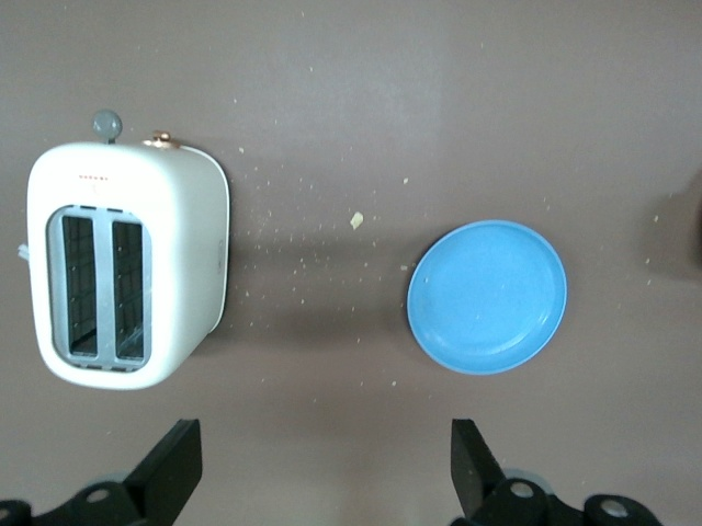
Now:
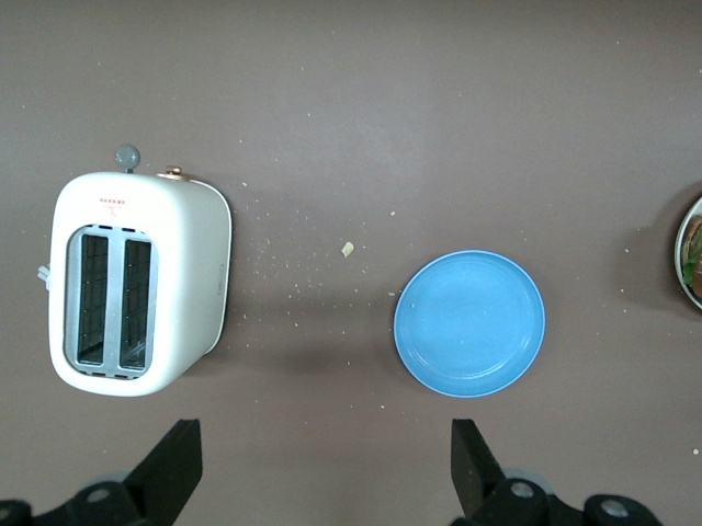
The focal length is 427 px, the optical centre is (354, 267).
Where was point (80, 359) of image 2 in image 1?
[73, 351]
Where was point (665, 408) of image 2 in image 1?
[683, 379]
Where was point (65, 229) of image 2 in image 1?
[42, 210]
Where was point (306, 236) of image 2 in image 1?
[311, 206]
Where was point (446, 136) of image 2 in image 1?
[466, 93]
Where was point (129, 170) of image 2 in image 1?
[111, 140]
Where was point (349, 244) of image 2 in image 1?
[358, 215]
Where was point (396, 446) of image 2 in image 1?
[408, 422]
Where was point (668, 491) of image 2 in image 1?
[679, 459]
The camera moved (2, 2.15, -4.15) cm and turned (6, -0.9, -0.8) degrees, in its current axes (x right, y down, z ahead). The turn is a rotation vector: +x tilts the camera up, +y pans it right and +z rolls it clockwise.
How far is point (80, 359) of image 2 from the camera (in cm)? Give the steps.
In image 1: (73, 351)
Lens distortion: small
Without the rotation = (73, 351) rotated by (-6, 0.9, 0.8) degrees = (74, 393)
Shift in y = 393 - 359 = 34 px
Pixels from centre = 393 - 267 = 126 px
Depth = (focal length × move down - pixels from centre × move ahead) / shift = (427 × 2.15 - 126 × (-4.15)) / 34 = (918.05 - (-522.9)) / 34 = 1440.95 / 34 = 42.4 cm
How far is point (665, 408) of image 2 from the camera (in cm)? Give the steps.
In image 1: (683, 379)
Lens distortion: small
Without the rotation = (683, 379) rotated by (-6, 0.9, 0.8) degrees = (704, 435)
Shift in x = 704 - 665 = 39 px
Pixels from centre = 704 - 354 = 350 px
Depth = (focal length × move right - pixels from centre × move ahead) / shift = (427 × 2 - 350 × (-4.15)) / 39 = (854 - (-1452.5)) / 39 = 2306.5 / 39 = 59.1 cm
